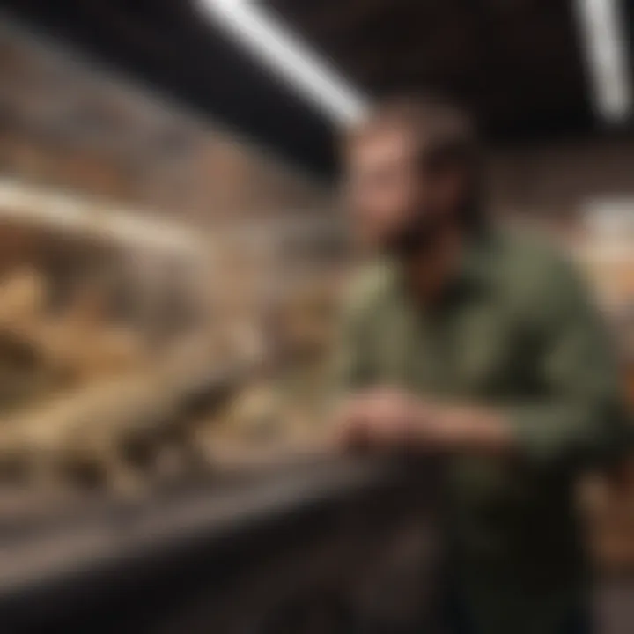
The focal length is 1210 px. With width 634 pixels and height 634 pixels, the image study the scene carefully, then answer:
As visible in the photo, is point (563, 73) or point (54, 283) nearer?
point (54, 283)

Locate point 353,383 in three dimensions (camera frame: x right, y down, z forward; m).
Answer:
(0.04, 0.08, 1.40)

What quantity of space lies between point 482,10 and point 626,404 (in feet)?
4.62

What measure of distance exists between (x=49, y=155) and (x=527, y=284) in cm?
65

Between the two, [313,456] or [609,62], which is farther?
[609,62]

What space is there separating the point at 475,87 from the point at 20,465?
7.75 feet

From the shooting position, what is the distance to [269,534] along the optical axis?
778 millimetres

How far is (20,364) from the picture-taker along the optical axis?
46.6 inches

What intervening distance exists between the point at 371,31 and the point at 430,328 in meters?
1.43

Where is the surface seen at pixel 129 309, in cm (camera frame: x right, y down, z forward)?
(-26, -1, 166)

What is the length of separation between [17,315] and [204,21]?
1006 mm

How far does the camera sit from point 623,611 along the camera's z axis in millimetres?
3047

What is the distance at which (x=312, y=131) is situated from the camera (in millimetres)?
2910

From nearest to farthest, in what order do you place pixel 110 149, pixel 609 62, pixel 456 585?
pixel 456 585, pixel 110 149, pixel 609 62

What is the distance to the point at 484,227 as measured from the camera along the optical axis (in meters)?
1.38

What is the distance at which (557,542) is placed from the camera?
131 cm

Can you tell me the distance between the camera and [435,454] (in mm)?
1218

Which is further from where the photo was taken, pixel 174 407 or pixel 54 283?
pixel 54 283

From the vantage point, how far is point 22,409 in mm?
1099

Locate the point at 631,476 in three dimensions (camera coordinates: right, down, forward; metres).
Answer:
(0.88, 0.45, 3.40)

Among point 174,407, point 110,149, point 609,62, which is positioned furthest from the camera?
point 609,62

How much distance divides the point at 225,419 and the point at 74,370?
0.25 metres

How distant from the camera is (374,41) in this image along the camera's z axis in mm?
2699
